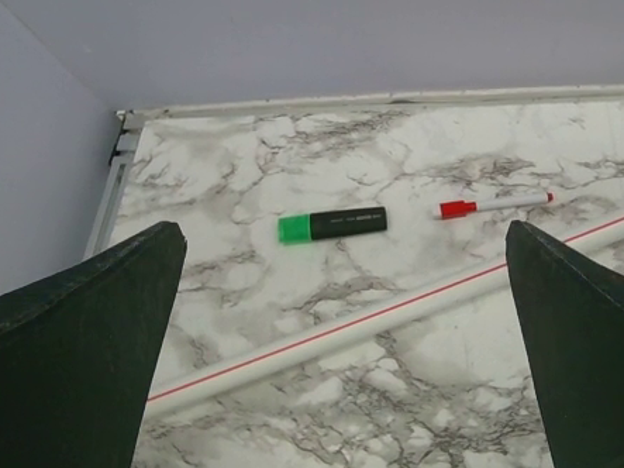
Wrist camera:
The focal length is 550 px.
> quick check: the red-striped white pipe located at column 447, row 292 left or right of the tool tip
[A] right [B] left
[A]
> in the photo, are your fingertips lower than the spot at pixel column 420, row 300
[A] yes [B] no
[B]
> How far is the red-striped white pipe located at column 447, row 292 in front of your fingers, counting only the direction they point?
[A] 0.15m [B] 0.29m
[A]
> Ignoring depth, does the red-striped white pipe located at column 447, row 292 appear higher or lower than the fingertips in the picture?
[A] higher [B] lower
[B]
